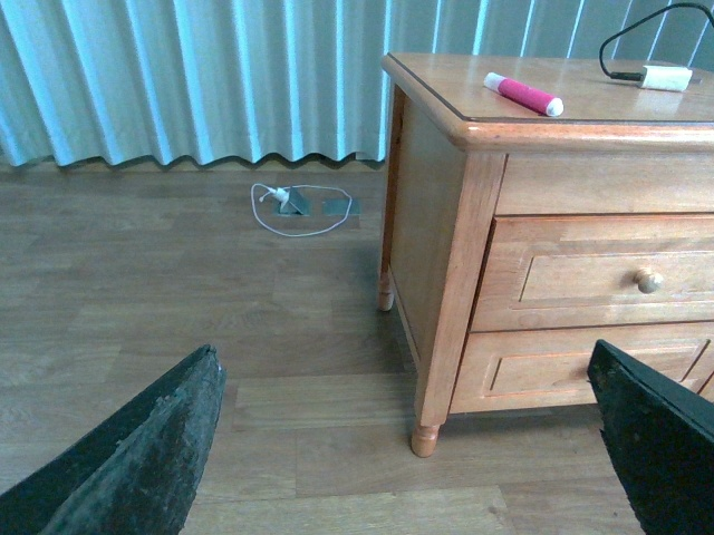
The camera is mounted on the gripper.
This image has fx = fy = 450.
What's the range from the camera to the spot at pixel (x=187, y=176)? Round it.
1.5 metres.

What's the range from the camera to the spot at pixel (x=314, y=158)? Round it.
1.7 metres.

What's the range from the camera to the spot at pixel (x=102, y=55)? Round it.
1.3 metres.

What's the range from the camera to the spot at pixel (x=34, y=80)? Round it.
1.3 metres.

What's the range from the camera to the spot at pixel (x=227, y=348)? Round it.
0.9 metres.

